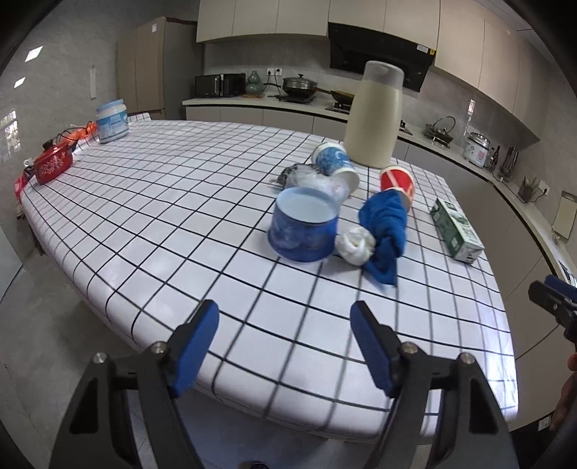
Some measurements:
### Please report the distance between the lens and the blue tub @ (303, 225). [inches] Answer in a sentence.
The z-distance from the camera to the blue tub @ (303, 225) is 8.2 in.

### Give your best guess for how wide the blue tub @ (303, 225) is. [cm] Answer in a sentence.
Measured across, the blue tub @ (303, 225) comes to 6.8 cm.

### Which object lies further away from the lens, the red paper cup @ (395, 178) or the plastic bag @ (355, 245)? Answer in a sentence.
Between the red paper cup @ (395, 178) and the plastic bag @ (355, 245), the one lying at greater depth is the red paper cup.

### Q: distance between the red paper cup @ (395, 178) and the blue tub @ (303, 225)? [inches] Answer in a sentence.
Taking depth into account, the red paper cup @ (395, 178) and the blue tub @ (303, 225) are 8.4 in apart.

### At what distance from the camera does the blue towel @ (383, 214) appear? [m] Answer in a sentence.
From the viewpoint of this photo, the blue towel @ (383, 214) is 0.247 m away.

